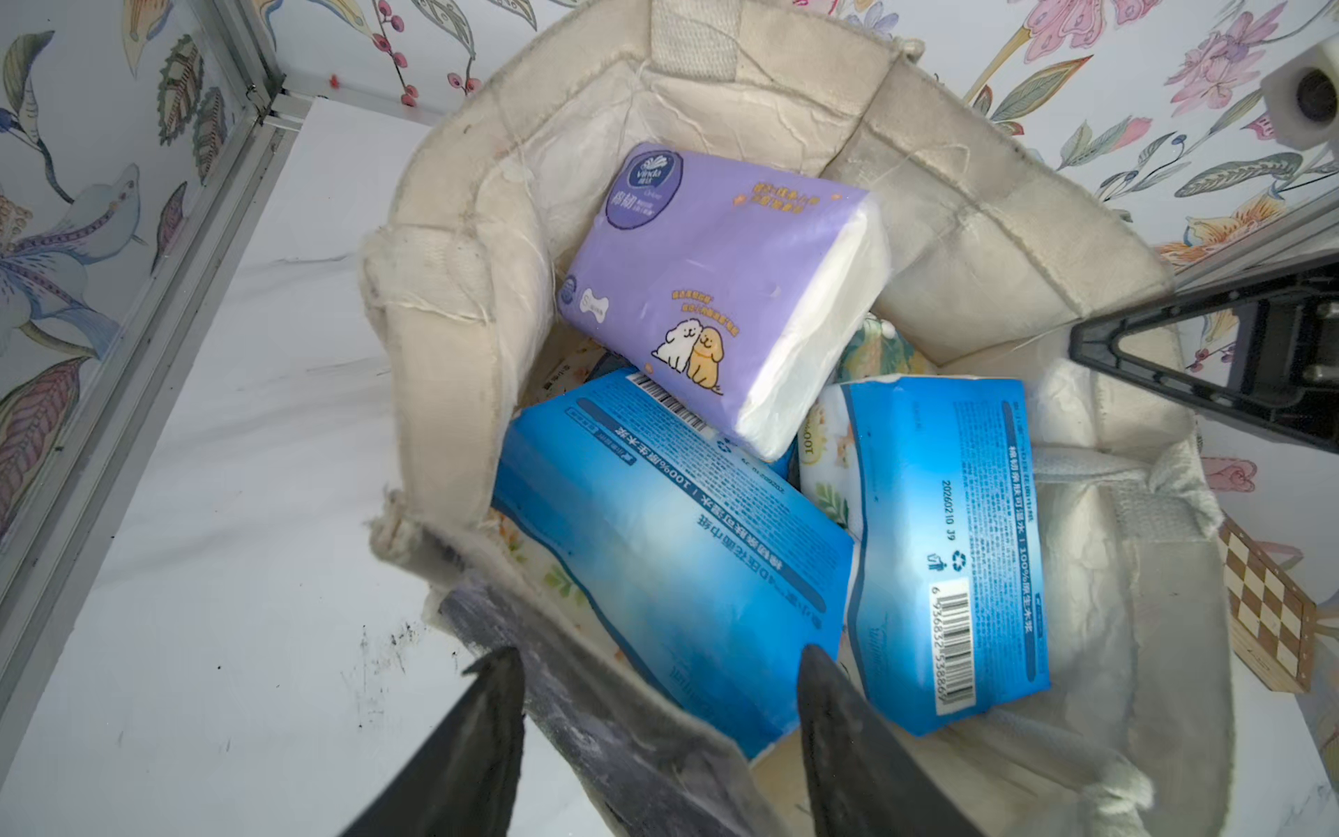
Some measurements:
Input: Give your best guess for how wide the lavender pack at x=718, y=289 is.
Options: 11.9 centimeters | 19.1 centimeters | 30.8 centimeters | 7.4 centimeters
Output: 11.9 centimeters
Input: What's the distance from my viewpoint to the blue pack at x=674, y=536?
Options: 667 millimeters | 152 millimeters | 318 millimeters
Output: 152 millimeters
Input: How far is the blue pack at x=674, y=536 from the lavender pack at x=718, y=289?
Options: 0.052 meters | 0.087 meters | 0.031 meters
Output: 0.087 meters
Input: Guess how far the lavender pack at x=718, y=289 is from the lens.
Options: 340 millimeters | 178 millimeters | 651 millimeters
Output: 178 millimeters
